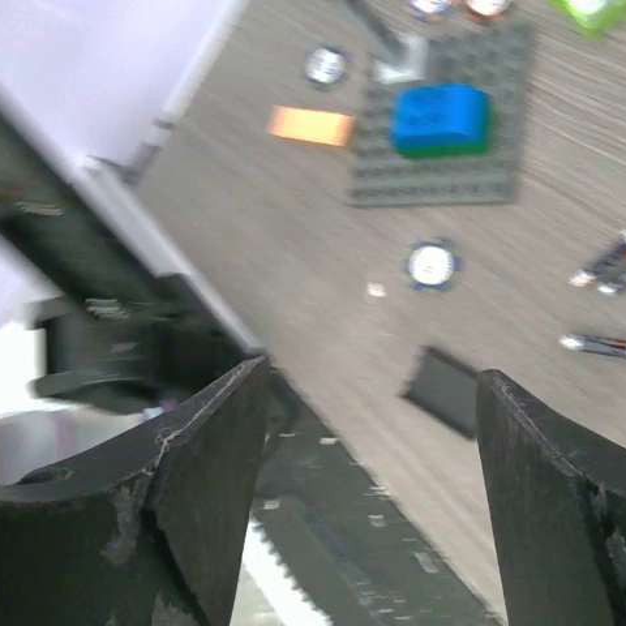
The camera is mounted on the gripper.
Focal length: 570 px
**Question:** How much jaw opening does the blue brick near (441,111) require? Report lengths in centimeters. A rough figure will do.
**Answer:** It measures about 4cm.

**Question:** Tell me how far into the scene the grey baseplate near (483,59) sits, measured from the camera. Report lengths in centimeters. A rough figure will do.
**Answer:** 39cm from the camera.

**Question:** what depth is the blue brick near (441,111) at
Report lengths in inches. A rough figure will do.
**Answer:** That's 14in.

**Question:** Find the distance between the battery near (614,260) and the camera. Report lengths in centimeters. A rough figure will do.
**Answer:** Maybe 33cm.

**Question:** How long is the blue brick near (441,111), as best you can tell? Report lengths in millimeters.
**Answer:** close to 62mm

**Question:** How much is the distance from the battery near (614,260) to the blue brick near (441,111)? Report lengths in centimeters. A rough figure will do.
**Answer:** Estimated: 14cm.

